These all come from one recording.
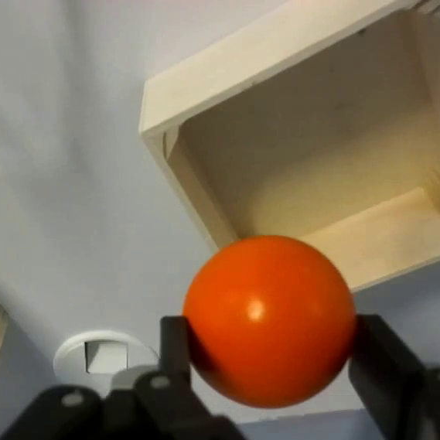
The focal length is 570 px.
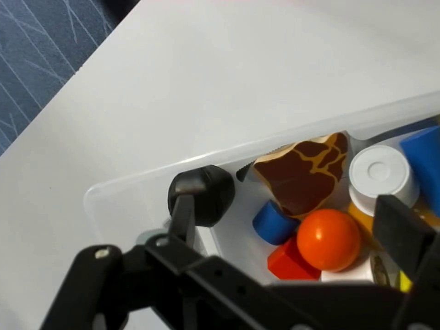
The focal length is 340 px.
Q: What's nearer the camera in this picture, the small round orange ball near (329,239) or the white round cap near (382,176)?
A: Of the small round orange ball near (329,239) and the white round cap near (382,176), nearest the camera position is the white round cap.
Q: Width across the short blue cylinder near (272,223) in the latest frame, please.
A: A grasp on the short blue cylinder near (272,223) in the latest frame requires a jaw opening of about 0.035 metres.
